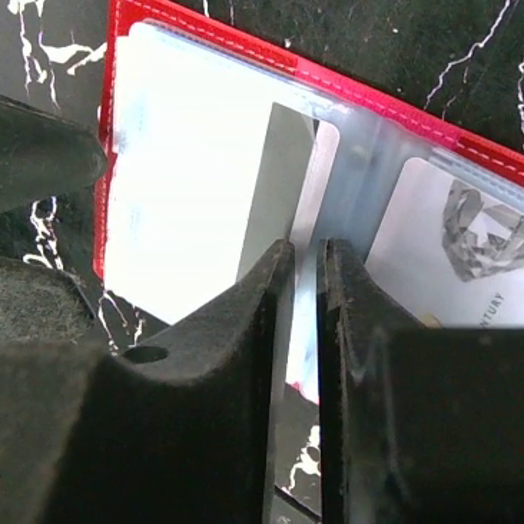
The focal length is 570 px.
Which side of the fingers is the pale credit card on, and how far over? A rough figure will do. Right 4cm
How much distance separates the camera from the pale credit card? A rough figure will do. About 13cm
